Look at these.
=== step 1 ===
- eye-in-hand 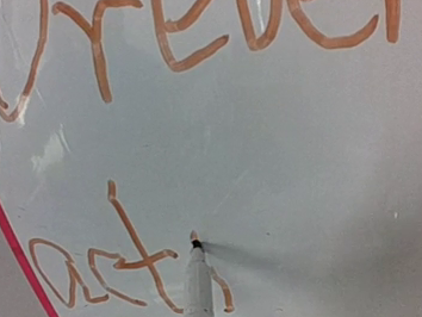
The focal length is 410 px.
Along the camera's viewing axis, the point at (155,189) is 136 mm out.
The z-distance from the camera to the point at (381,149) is 113 mm.
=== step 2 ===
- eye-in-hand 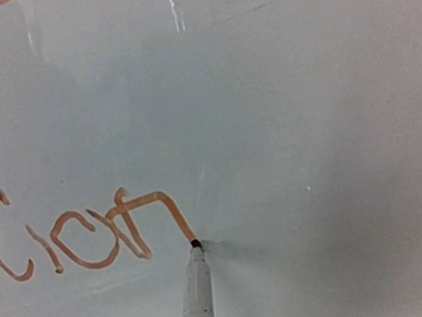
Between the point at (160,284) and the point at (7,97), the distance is 89 mm.
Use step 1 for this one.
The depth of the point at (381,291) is 137 mm.
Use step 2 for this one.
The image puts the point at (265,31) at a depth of 109 mm.
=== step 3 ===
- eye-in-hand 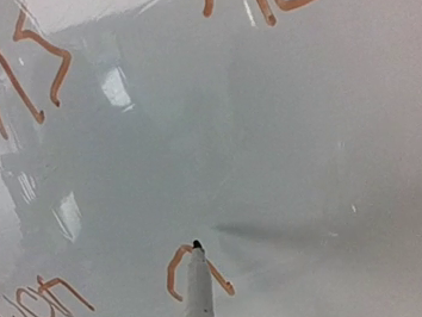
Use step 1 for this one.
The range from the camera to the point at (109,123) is 128 mm.
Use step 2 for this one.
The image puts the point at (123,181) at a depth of 132 mm.
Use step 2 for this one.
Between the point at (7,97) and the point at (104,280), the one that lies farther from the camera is the point at (104,280).
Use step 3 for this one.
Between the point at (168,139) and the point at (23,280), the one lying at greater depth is the point at (23,280).
